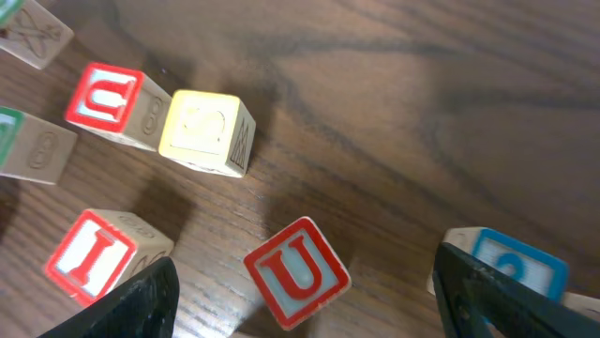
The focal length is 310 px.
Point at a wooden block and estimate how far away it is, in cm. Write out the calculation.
Pixel: (36, 142)
Opposite edges: (27, 179), (39, 118)
Apparent size = √((39 - 27)² + (179 - 118)²) = 62 px
Physical size ≈ 3.0 cm
Distance = focal length · physical size / apparent size = 310 · 3.0 / 62 = 15.0 cm
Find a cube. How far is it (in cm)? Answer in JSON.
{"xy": [113, 244], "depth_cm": 12.0}
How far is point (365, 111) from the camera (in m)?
0.153
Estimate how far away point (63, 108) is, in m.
0.171
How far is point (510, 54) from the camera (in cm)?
15.2
